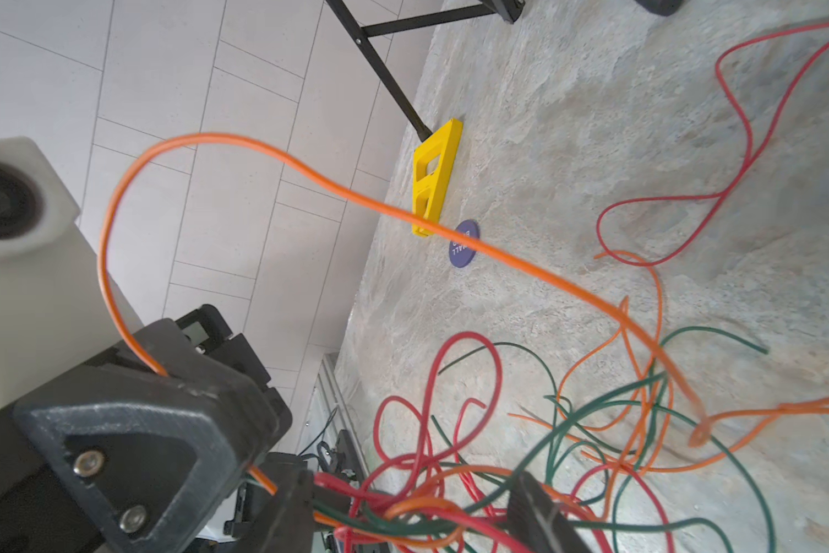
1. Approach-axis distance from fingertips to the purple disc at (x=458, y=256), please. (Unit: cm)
31.0 cm
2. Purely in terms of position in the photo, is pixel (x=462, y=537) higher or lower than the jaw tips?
lower
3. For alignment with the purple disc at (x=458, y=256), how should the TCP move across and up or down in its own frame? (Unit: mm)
right: 53 mm, down: 78 mm
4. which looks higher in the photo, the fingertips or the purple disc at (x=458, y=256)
the purple disc at (x=458, y=256)
